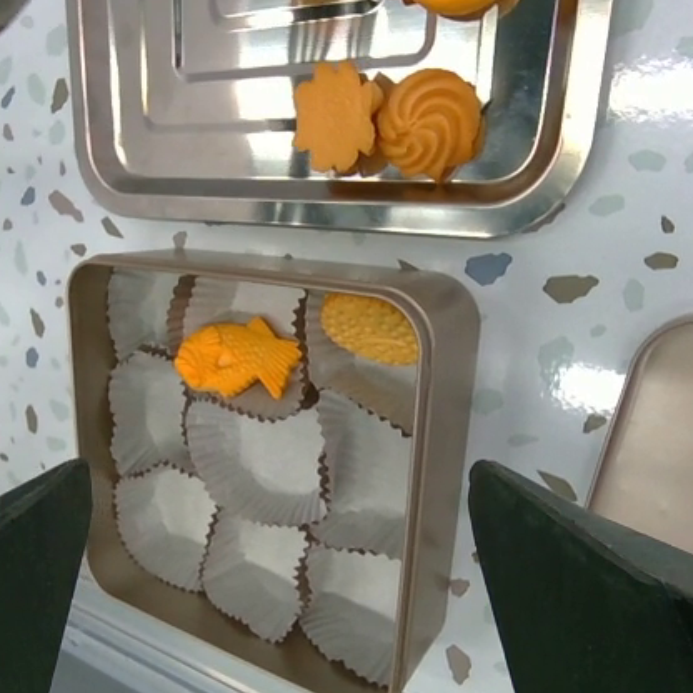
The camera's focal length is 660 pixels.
### Would a robot be mistaken if it reported that the swirl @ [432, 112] appears right of the fish-shaped orange cookie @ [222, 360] in the camera image?
No.

### If the photo is rotated 90 degrees clockwise, which ends up farther right: the swirl or the fish-shaped orange cookie?
The swirl.

### Which way in the image should the swirl be dragged so it ends up nearer the fish-shaped orange cookie, right or left?
Left.

